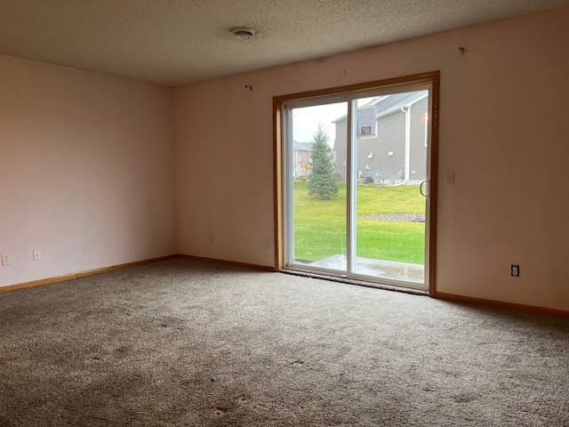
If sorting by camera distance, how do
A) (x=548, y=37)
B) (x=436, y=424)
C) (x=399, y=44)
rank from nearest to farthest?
(x=436, y=424) → (x=548, y=37) → (x=399, y=44)

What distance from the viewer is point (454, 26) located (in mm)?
3516

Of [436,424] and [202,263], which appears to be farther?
[202,263]

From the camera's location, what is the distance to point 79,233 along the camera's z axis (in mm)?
4832

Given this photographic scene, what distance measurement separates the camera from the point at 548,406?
2010mm

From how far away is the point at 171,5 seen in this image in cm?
303

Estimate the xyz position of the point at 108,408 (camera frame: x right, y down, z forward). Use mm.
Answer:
(-884, 982, 2035)

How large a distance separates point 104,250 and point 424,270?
3815 millimetres

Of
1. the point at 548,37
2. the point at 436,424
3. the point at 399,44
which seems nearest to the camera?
the point at 436,424

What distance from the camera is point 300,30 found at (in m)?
3.57

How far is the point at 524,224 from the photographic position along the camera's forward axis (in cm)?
338

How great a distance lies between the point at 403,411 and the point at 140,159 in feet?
15.2

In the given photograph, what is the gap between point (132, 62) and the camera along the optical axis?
453 centimetres

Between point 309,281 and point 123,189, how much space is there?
2.74 metres

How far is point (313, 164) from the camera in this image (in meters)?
4.77

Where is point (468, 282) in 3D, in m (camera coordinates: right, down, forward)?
(1.67, 0.63, 3.69)

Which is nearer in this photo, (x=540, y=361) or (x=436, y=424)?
(x=436, y=424)

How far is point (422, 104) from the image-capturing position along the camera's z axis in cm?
393

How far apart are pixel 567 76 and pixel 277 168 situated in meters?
2.91

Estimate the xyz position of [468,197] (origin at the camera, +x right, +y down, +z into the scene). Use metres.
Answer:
(1.66, -0.14, 3.63)

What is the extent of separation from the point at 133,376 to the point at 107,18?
8.96 feet

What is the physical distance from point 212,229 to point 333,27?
312 centimetres

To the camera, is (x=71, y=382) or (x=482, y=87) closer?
(x=71, y=382)
